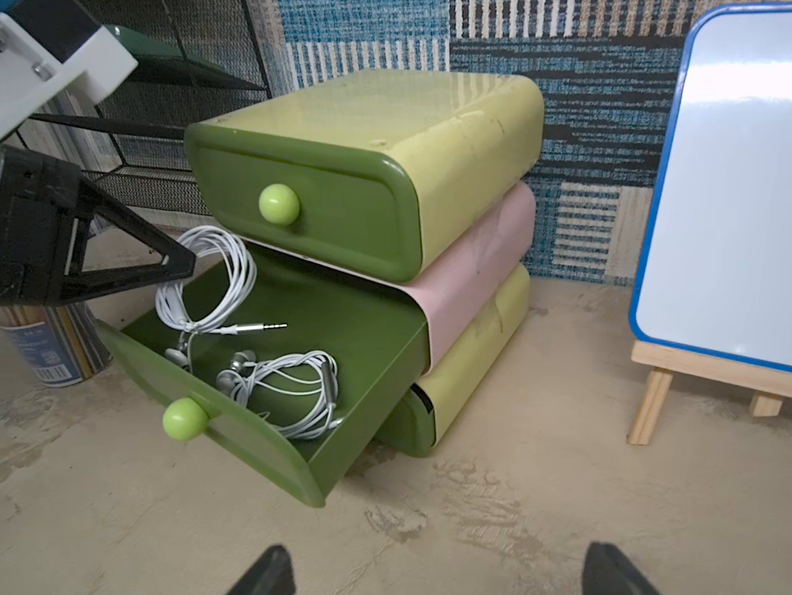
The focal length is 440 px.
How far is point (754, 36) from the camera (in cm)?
27.4
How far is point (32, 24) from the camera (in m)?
0.216
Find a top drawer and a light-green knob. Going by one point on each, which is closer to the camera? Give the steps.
Top drawer: pixel (389, 156), depth: about 23.0 cm
Light-green knob: pixel (277, 199), depth: about 27.0 cm
Comparison: 23.0 < 27.0
Answer: top drawer
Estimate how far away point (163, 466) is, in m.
0.366
